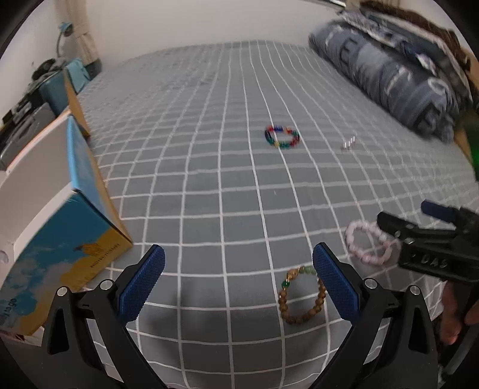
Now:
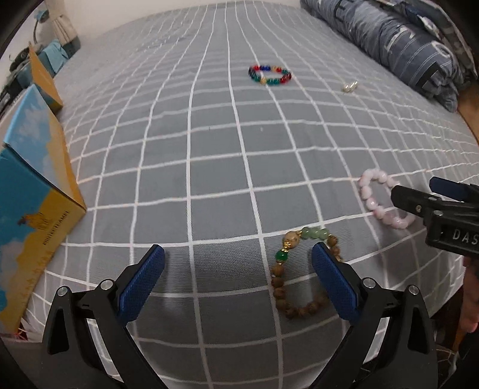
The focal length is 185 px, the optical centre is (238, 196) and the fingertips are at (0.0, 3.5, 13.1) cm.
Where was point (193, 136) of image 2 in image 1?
[224, 195]
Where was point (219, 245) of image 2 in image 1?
[244, 276]
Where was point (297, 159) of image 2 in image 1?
[299, 216]
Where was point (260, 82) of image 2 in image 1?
[274, 145]
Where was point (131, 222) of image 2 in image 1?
[178, 258]
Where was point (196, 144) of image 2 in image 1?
[226, 202]
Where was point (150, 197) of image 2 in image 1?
[192, 240]
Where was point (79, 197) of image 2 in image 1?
[125, 232]
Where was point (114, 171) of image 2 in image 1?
[158, 215]
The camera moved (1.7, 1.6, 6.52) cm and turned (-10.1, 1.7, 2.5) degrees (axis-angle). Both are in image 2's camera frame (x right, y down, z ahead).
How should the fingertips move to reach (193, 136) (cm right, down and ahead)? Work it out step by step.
Same point in image 1: (224, 195)
Lens distortion: too large to triangulate
Depth by eye ≈ 17.1 cm
Right of the camera ≈ -4.3 cm
Down from the camera ≈ -5.9 cm
From the fingertips = (right, down, depth) - fingertips = (-4.3, -5.9, 17.1) - (0.0, 3.5, 13.1) = (-4.3, -9.4, 4.0) cm
Would closing now pinch that exact spot? no
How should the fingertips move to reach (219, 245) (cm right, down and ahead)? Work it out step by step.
Same point in image 1: (244, 276)
Lens distortion: too large to triangulate
Depth by eye ≈ 12.4 cm
Right of the camera = (x - centre x) × depth / focal length = (219 - 238) × 12.4 / 185 = -1.3 cm
Down from the camera = (y - centre y) × depth / focal length = (245 - 196) × 12.4 / 185 = 3.3 cm
From the fingertips = (right, down, depth) - fingertips = (-1.3, 3.3, 12.4) - (0.0, 3.5, 13.1) = (-1.3, -0.2, -0.7) cm
Would closing now pinch that exact spot? yes
